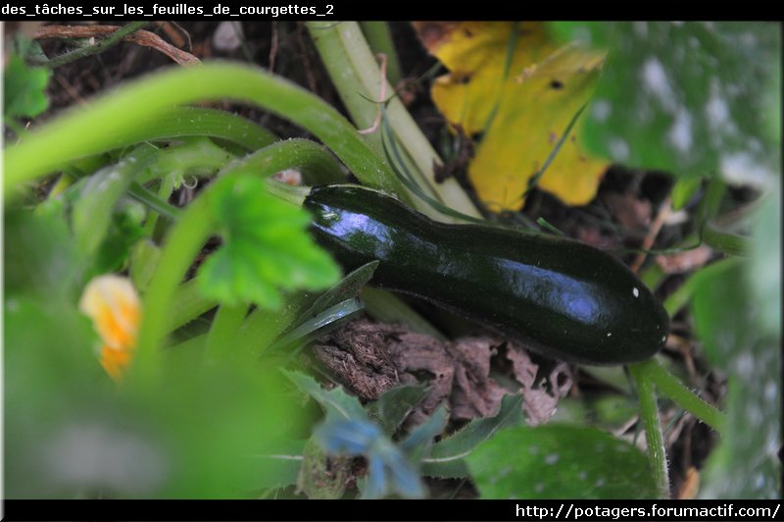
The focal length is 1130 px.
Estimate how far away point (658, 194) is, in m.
0.779
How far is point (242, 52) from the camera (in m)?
0.764
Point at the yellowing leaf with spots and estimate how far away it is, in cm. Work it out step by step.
Position in the image: (516, 106)
Opposite edges: (467, 22), (573, 204)
Size in pixels = sqrt((573 - 467)**2 + (204 - 22)**2) = 211 px
Real size ~ 13.7 cm
Depth = focal length * real size / size in pixels = 1130 * 13.7 / 211 = 73.4 cm
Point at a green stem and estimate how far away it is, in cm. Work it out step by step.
Position in the image: (177, 92)
Opposite edges: (7, 151), (345, 119)
Size in pixels = sqrt((345 - 7)**2 + (151 - 119)**2) = 340 px
Real size ~ 14.9 cm
Depth = focal length * real size / size in pixels = 1130 * 14.9 / 340 = 49.5 cm
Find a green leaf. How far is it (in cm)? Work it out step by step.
Position in the image: (559, 465)
Opposite edges: (466, 459), (649, 471)
Size in pixels = sqrt((649 - 466)**2 + (471 - 459)**2) = 183 px
Real size ~ 8.8 cm
Depth = focal length * real size / size in pixels = 1130 * 8.8 / 183 = 54.3 cm
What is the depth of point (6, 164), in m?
0.466
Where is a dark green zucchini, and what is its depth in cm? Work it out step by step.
Position in the image: (497, 277)
Opposite edges: (303, 203), (664, 336)
Size in pixels = sqrt((664 - 303)**2 + (336 - 203)**2) = 385 px
Real size ~ 21.7 cm
Depth = focal length * real size / size in pixels = 1130 * 21.7 / 385 = 63.7 cm
